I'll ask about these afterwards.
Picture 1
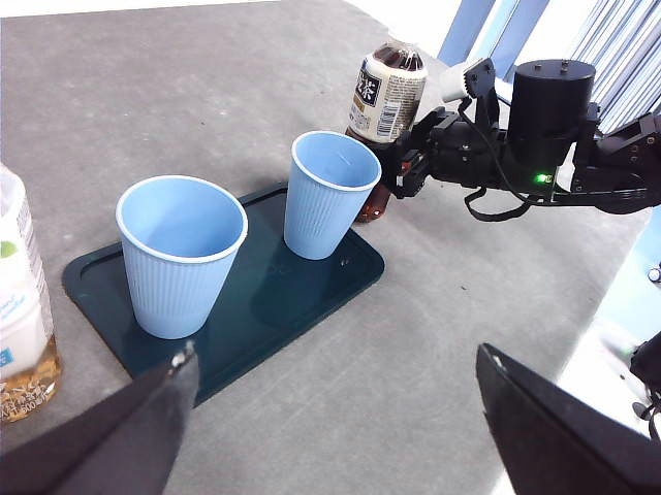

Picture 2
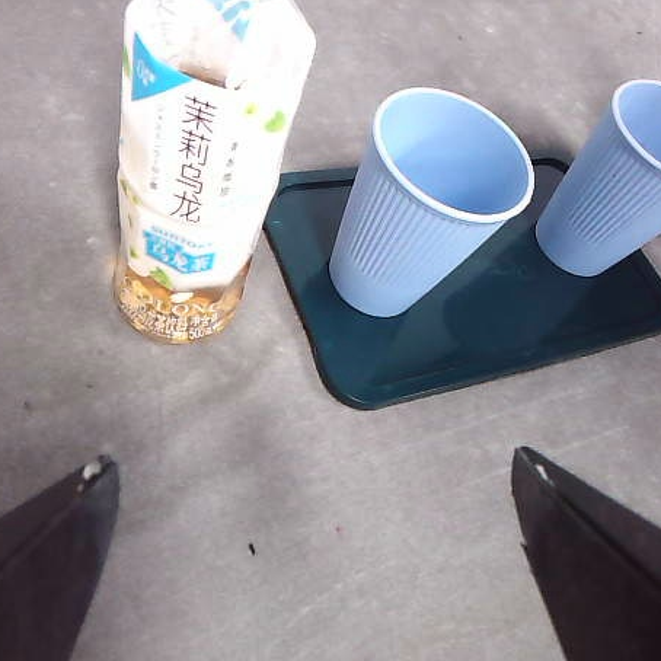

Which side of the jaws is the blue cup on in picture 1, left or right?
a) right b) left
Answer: b
